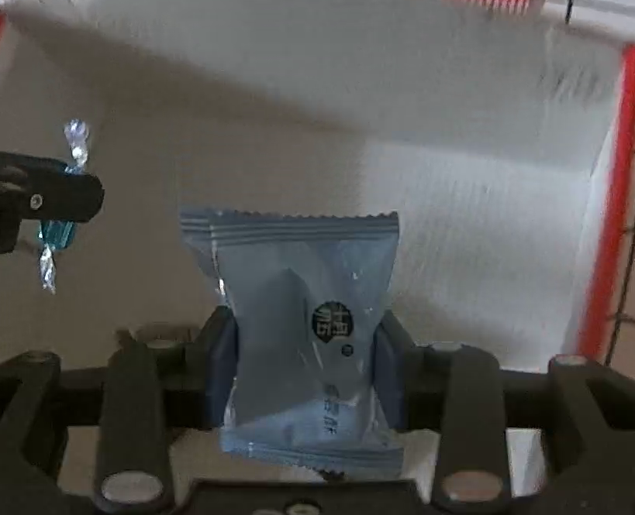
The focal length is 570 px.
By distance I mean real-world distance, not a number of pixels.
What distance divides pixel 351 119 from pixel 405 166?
3.3cm

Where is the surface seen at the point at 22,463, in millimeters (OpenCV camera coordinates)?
(-34, 26, 59)

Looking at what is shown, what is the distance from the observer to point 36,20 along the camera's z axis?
234mm

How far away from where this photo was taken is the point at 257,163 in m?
0.28

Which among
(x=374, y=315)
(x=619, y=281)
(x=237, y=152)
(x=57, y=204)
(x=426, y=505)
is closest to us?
(x=426, y=505)

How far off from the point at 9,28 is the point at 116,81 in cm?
6.6

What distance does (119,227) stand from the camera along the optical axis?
0.30 m

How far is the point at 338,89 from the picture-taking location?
0.23 meters

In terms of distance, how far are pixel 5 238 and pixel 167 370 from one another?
0.07m

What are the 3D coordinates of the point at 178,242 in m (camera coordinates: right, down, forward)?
(-0.071, -0.007, 0.290)

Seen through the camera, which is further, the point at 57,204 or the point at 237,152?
the point at 237,152

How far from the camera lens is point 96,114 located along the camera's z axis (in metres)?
0.32

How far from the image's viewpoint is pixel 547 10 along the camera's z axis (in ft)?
0.85

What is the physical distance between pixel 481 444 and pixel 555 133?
0.17m

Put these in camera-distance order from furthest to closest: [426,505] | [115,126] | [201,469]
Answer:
1. [115,126]
2. [201,469]
3. [426,505]

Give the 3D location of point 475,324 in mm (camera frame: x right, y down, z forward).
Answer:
(66, 29, 237)

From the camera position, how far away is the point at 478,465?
6.4cm

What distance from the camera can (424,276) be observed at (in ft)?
0.81

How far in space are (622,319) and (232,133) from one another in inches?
8.24

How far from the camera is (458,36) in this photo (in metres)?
0.17

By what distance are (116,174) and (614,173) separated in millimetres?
262

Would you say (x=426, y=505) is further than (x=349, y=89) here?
No

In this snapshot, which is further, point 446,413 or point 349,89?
point 349,89
